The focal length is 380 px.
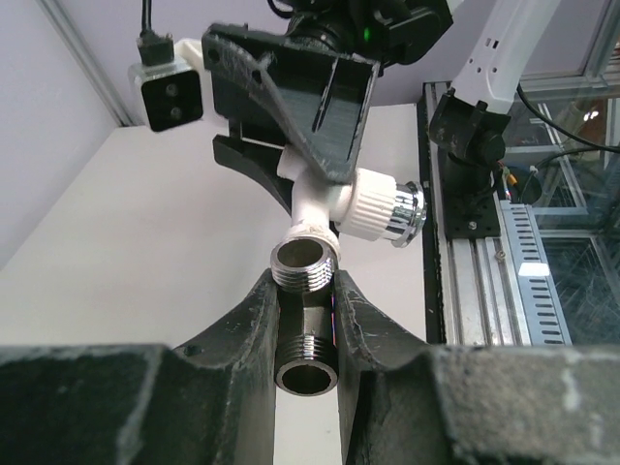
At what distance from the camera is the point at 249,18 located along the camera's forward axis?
28.59 inches

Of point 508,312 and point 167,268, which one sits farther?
point 167,268

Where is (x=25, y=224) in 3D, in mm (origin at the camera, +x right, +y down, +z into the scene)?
(-535, -17, 695)

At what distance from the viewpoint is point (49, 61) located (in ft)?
2.467

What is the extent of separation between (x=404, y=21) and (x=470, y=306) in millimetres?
322

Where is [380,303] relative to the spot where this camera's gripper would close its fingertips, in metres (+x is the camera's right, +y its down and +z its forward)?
(0.087, 0.070, 0.326)

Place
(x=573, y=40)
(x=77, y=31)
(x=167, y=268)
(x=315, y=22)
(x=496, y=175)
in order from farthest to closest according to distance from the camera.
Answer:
(x=77, y=31), (x=573, y=40), (x=167, y=268), (x=496, y=175), (x=315, y=22)

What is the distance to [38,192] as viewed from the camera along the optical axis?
28.35 inches

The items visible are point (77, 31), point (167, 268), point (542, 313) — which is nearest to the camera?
point (542, 313)

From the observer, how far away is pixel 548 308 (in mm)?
431

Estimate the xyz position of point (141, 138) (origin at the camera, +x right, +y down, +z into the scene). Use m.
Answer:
(-0.390, -0.217, 0.854)

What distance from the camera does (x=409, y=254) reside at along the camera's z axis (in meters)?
0.518

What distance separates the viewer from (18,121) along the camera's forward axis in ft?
2.256

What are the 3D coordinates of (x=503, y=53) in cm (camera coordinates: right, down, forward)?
(21.2, -19.9, 41.5)

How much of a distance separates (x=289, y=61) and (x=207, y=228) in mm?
449

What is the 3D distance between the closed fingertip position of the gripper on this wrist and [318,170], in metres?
0.054

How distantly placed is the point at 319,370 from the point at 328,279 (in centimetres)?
3.0

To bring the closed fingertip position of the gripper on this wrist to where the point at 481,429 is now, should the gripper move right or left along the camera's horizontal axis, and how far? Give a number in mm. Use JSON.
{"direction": "right", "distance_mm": 16}

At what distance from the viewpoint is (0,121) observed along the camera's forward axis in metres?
0.657

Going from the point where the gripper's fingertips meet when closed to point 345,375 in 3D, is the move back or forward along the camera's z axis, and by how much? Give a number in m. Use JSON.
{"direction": "back", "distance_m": 0.051}

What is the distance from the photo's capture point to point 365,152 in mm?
677

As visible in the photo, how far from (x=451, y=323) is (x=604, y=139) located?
0.432m

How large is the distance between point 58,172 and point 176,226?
337 mm

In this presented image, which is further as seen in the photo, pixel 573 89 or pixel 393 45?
pixel 573 89

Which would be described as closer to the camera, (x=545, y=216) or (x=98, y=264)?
(x=545, y=216)

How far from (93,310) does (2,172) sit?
33.2cm

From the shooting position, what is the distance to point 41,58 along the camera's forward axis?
0.733m
